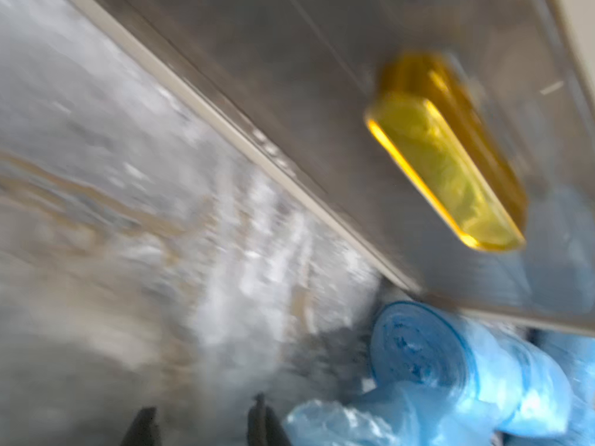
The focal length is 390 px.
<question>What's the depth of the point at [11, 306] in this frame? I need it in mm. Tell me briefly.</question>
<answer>The camera is 73 mm from the point at [11, 306].</answer>
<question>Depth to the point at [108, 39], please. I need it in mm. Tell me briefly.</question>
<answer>About 90 mm from the camera.</answer>
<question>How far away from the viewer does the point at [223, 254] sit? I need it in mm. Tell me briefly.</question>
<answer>Close to 116 mm.</answer>
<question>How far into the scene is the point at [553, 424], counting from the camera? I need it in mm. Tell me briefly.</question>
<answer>203 mm or so.</answer>
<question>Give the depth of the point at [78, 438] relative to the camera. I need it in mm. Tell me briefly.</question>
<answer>That's 84 mm.</answer>
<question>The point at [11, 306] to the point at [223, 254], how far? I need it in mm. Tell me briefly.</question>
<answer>That's roughly 58 mm.</answer>
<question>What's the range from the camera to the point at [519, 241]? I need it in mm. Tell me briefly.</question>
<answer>Maybe 95 mm.</answer>
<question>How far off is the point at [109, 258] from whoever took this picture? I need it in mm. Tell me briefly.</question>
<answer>Depth: 90 mm.</answer>
